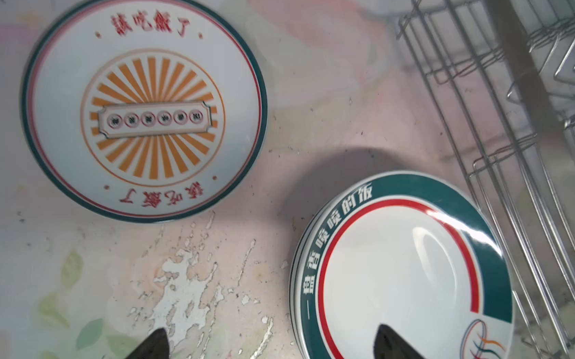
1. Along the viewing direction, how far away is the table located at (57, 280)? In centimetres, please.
Estimated at 17.4 centimetres.
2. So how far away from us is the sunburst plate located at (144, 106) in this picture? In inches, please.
Maybe 7.5 inches.
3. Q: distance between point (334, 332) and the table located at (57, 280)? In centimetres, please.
24.4 centimetres
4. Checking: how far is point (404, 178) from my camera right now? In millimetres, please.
Roughly 219 millimetres.
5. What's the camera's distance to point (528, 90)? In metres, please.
It's about 0.161 metres away.
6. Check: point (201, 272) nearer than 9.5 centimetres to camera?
No
